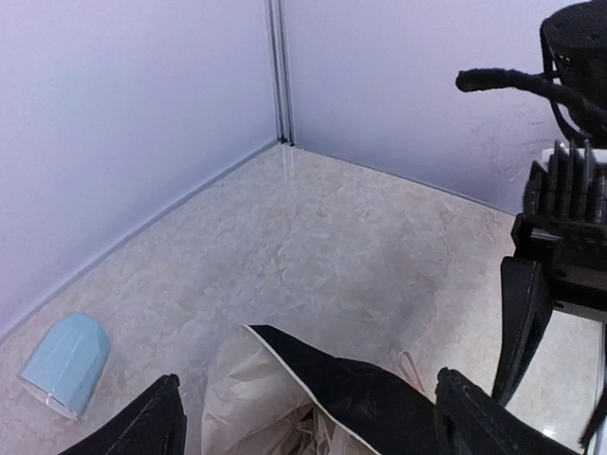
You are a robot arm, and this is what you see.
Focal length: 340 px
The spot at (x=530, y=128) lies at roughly 485 millimetres from the camera.
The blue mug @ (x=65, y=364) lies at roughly 264 millimetres from the camera.
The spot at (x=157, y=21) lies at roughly 443 millimetres from the camera.
